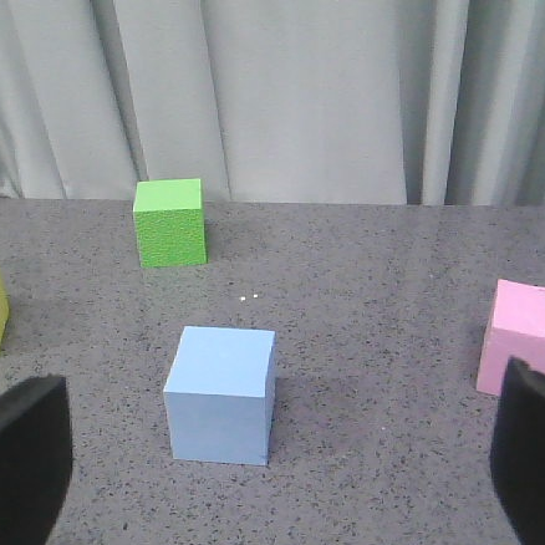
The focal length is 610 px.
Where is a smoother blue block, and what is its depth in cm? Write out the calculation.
Location: (222, 378)
Edge pixels: (215, 461), (223, 329)
Size in the image = √((223 - 215)² + (461 - 329)²) = 132 px
Actual size ≈ 8.2 cm
Distance = focal length × actual size / size in the image = 610 × 8.2 / 132 = 37.9 cm
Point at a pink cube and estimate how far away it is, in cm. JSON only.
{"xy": [543, 326], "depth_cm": 40.2}
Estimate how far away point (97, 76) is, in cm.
60.8
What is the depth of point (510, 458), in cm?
9.8
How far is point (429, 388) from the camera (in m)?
0.440
